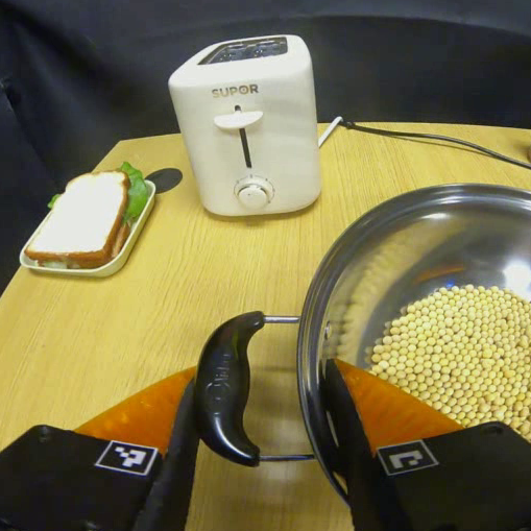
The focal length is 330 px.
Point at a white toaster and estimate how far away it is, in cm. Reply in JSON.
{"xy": [240, 88], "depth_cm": 21.5}
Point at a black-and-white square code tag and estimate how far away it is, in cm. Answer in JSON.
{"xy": [128, 458], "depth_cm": 6.1}
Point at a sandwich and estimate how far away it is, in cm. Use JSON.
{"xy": [77, 242], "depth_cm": 24.8}
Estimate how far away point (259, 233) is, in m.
0.287
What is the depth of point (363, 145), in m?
0.387
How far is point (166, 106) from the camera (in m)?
0.496
